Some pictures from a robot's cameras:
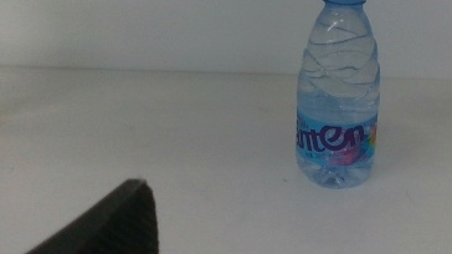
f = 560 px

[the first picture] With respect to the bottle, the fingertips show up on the left side of the frame.
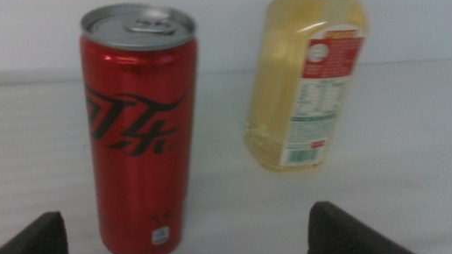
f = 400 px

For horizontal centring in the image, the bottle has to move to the left.
